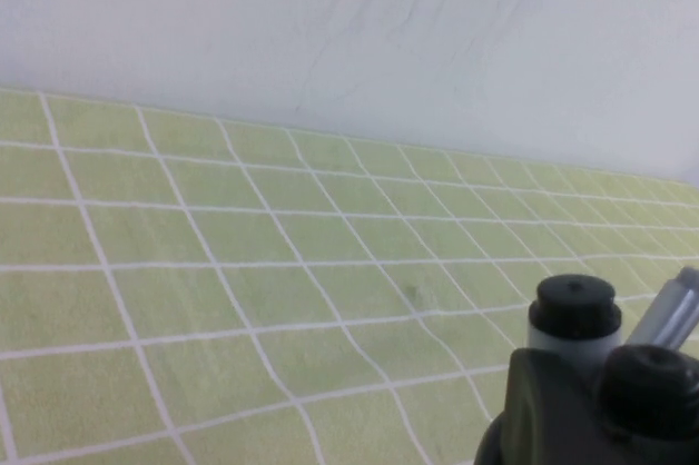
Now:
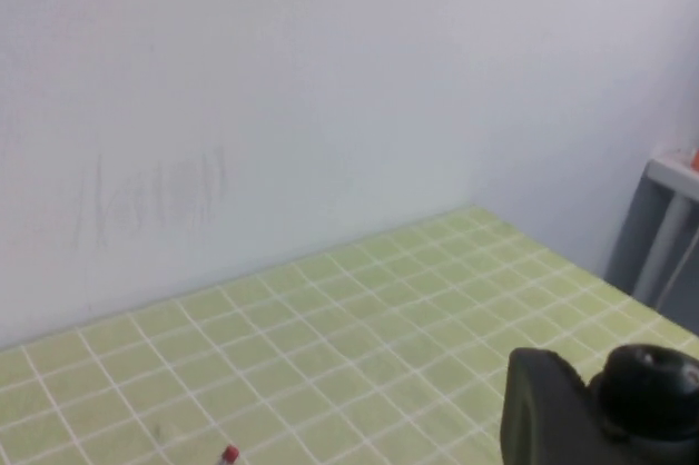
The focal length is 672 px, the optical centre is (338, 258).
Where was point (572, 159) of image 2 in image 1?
out of view
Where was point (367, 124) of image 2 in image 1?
[677, 15]
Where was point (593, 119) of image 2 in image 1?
out of view
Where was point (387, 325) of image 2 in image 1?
[645, 272]
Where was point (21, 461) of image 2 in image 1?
[230, 262]
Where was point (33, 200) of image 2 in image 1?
out of view
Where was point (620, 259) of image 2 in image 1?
out of view
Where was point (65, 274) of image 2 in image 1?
[300, 42]
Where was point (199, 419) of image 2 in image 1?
[457, 298]
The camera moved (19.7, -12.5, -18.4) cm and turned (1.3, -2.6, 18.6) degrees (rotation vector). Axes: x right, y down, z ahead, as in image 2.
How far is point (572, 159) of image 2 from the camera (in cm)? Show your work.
Same point in image 1: out of view, so can't triangulate
Depth by eye ≈ 105.2 cm
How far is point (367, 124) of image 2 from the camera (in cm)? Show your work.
Same point in image 1: (677, 15)
Lens distortion: small
Corrected for the turn = (677, 15) rotated by (-1.3, 2.6, -18.6) degrees = (617, -74)
Parallax in x = 617 - 367 = 250 px
Pixels from centre = 617 - 338 = 279 px
Depth = (focal length × move right - pixels from centre × move ahead) / parallax = (672 × 19.7 - 279 × (-18.4)) / 250 = (13238.4 - (-5133.6)) / 250 = 18372 / 250 = 73.5 cm
